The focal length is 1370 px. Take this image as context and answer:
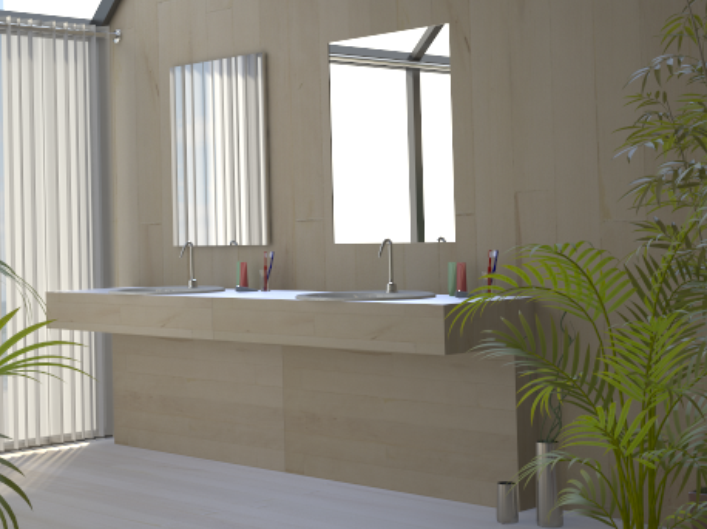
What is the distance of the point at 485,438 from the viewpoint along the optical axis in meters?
5.23

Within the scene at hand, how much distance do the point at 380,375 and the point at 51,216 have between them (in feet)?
6.56

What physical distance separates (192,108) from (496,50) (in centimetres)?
175

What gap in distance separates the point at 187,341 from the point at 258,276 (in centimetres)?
48

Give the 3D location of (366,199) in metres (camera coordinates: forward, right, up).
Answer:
(5.76, 0.05, 0.27)

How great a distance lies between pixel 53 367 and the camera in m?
6.61

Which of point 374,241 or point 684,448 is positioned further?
point 374,241

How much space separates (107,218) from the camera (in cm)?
681

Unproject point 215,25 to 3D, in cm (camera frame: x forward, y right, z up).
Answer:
(635, -65, 112)

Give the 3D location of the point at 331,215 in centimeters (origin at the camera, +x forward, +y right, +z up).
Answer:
(590, -10, 21)

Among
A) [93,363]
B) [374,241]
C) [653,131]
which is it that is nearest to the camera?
[653,131]

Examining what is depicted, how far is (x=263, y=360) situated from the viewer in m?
6.02

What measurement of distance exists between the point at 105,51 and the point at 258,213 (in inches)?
52.5

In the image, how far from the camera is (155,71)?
21.9ft

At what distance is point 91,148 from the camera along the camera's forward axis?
22.2ft

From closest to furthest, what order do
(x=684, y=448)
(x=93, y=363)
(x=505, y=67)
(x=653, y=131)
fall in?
(x=684, y=448)
(x=653, y=131)
(x=505, y=67)
(x=93, y=363)

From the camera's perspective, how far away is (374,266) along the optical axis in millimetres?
5741

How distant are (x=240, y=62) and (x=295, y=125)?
0.45m

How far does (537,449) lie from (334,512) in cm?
79

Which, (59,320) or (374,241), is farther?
(59,320)

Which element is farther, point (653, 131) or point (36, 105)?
point (36, 105)

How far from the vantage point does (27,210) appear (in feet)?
21.3

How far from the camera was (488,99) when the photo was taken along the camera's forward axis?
532 centimetres
